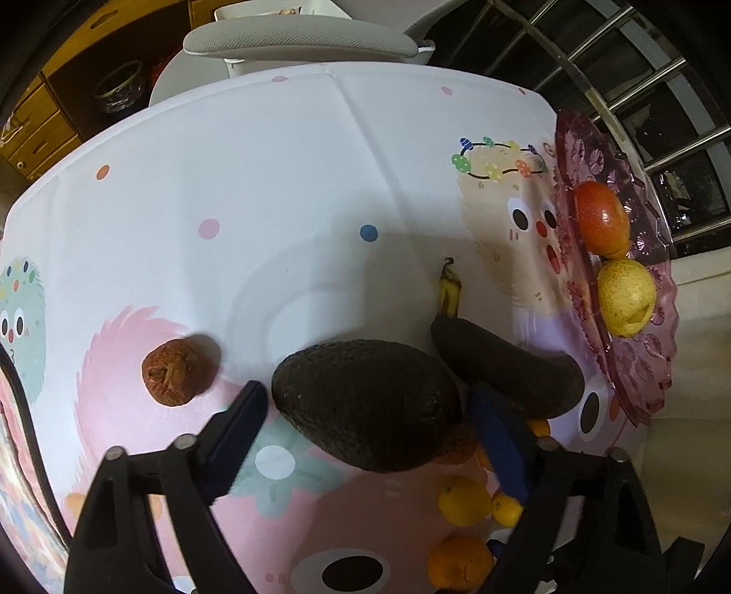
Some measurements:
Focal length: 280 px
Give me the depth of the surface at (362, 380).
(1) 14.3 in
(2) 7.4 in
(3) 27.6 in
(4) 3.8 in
4
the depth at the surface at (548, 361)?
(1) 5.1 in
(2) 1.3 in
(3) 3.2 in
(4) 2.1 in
1
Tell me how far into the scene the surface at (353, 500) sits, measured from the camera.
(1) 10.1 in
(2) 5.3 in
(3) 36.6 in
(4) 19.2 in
2
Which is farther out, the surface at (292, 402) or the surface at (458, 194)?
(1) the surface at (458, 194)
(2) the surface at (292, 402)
1
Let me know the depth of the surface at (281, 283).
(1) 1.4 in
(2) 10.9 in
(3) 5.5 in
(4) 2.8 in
3
